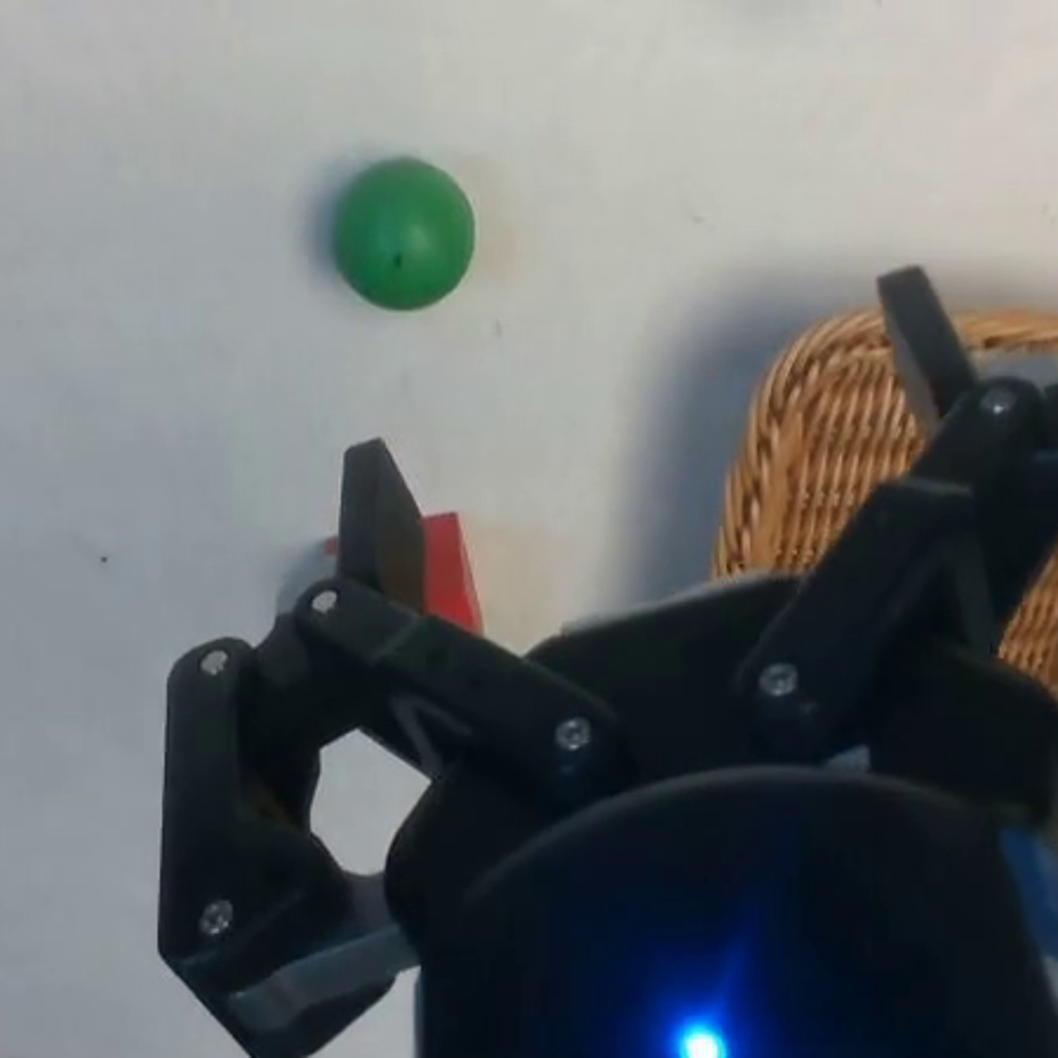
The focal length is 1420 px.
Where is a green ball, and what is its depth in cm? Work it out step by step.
Location: (403, 224)
Opposite edges: (404, 158), (404, 309)
Apparent size = 309 - 158 = 151 px
True size ≈ 4.3 cm
Depth = focal length * true size / apparent size = 1420 * 4.3 / 151 = 40.4 cm
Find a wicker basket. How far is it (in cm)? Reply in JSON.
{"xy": [831, 429], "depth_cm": 49.0}
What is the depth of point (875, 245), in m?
0.469
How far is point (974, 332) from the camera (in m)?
0.418
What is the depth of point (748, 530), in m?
0.458
